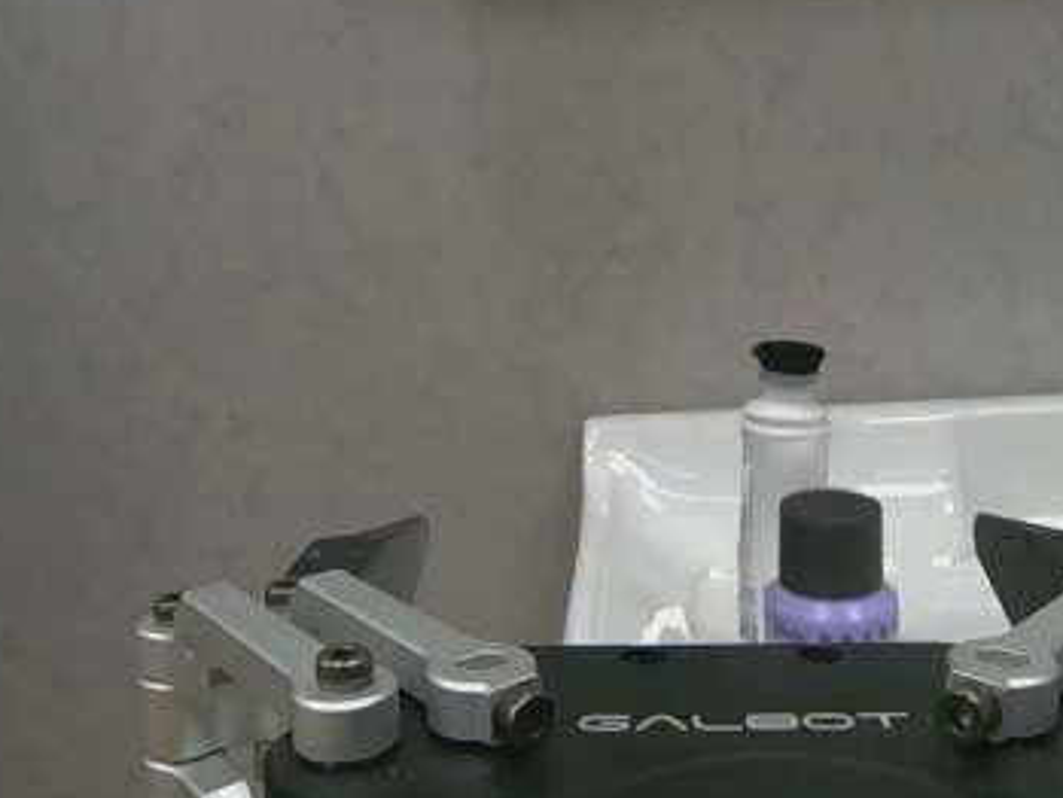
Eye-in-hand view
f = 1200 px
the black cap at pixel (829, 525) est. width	3.2 cm
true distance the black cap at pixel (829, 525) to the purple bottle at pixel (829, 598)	2.4 cm
